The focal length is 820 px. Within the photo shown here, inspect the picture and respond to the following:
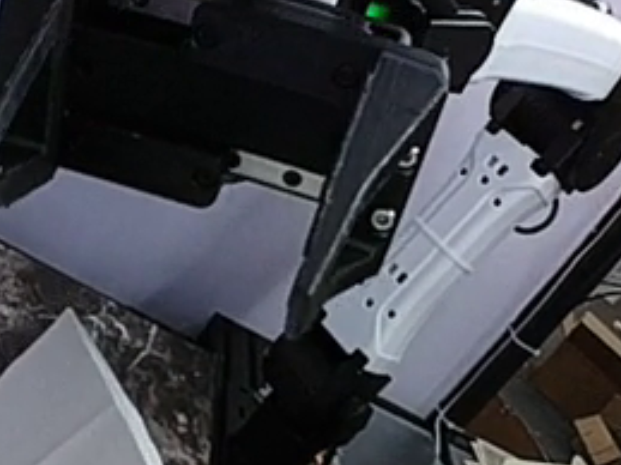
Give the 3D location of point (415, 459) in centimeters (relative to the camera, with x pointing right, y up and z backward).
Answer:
(11.3, -23.9, -84.7)

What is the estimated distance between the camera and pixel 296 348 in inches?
23.67

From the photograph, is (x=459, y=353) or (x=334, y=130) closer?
(x=334, y=130)

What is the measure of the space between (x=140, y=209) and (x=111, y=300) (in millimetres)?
98

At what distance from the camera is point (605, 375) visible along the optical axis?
362.4 cm

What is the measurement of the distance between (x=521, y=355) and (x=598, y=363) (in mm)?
3024

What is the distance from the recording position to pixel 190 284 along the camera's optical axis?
830mm

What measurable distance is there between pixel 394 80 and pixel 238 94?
2.12 inches

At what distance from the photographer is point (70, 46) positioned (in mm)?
235

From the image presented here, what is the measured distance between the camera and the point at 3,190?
0.209 m

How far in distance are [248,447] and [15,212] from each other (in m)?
0.339

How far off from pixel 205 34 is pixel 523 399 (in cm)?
353.6

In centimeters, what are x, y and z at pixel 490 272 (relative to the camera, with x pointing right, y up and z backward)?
(18.9, -4.0, -85.4)

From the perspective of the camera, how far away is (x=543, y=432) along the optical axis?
131.21 inches

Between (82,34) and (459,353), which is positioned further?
(459,353)

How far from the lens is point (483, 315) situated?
2.876 ft

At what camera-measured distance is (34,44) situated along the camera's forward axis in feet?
0.656

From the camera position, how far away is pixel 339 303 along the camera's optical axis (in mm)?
597

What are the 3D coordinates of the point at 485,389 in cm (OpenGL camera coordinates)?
(19.8, -17.4, -90.2)

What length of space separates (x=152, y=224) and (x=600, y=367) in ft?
10.750
